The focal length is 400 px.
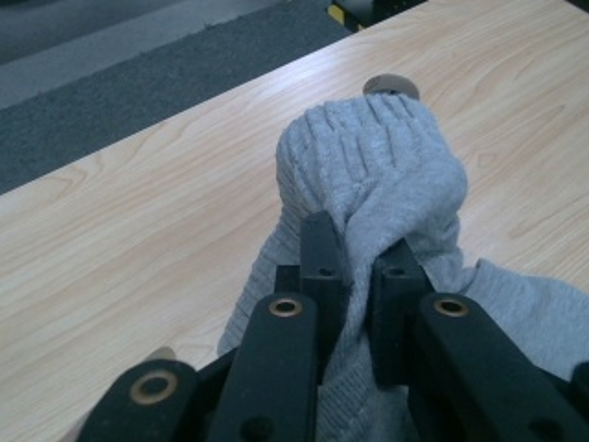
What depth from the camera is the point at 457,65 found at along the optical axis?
366 millimetres

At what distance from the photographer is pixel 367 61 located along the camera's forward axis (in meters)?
0.371

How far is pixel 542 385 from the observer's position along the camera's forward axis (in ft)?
0.173

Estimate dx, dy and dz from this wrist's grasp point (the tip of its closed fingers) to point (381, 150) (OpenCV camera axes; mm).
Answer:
(18, -32, 24)

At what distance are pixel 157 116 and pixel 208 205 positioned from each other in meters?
0.968

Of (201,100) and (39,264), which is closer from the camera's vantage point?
(39,264)

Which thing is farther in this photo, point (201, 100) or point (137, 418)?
point (201, 100)

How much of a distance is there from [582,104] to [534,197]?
0.400 ft

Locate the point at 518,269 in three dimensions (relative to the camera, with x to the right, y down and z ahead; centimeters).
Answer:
(14.9, 3.3, 26.2)

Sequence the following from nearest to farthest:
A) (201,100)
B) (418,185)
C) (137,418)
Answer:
(137,418)
(418,185)
(201,100)

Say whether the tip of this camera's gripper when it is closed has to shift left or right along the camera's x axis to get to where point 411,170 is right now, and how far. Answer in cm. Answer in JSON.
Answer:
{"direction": "right", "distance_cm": 2.4}

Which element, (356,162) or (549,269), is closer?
(356,162)

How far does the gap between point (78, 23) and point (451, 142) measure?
1521 millimetres

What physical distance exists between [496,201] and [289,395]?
0.282 metres

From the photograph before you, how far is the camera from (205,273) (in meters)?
0.265

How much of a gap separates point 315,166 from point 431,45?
31.1 cm

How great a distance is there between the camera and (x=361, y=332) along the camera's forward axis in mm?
88

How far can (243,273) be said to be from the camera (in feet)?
0.869

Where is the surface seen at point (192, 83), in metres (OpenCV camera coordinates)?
(-0.311, -0.419, 1.224)

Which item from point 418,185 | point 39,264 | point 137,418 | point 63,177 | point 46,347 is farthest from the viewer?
point 63,177

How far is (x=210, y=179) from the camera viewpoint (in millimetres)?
304

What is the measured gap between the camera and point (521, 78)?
1.168 feet

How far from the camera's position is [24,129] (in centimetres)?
114.6

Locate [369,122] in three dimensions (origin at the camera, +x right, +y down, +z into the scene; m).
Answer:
(0.029, -0.038, 0.152)

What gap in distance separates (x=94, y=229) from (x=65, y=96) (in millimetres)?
1141

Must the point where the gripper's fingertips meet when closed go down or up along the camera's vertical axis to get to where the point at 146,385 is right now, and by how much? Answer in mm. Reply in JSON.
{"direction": "down", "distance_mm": 17}

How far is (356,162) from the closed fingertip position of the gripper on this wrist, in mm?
35
